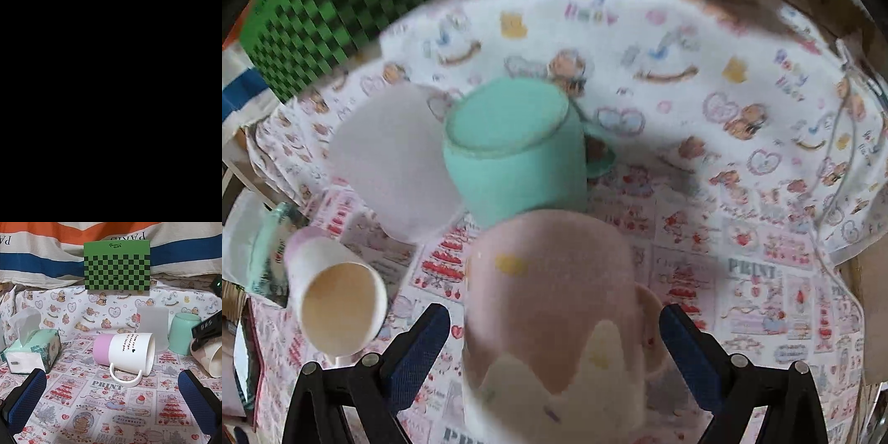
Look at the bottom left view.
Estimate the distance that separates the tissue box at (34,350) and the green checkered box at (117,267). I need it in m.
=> 0.278 m or so.
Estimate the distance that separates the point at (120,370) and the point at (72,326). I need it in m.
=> 0.239 m or so.
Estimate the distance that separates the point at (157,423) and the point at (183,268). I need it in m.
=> 0.403 m or so.
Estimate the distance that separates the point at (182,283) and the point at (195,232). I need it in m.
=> 0.187 m or so.
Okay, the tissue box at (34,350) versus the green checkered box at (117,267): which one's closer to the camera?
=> The tissue box, by the look of it.
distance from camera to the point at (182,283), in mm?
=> It's roughly 470 mm from the lens.
